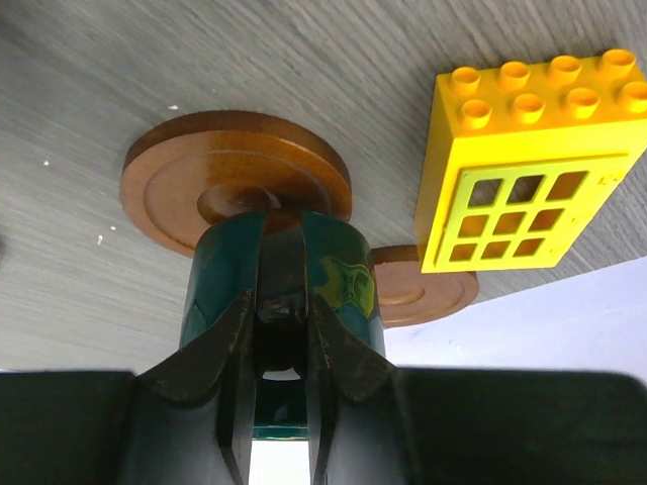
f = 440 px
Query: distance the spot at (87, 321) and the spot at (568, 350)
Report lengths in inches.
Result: Straight line: 15.7 inches.
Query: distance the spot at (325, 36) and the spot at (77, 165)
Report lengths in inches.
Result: Straight line: 4.9 inches.
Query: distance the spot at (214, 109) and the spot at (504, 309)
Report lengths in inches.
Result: Straight line: 13.2 inches.
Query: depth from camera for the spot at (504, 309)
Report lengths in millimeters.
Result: Close to 407 millimeters.
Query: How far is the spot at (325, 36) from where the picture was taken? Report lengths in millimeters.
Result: I'd say 144 millimeters.
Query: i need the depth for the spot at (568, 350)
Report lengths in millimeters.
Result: The spot at (568, 350) sits about 370 millimeters away.
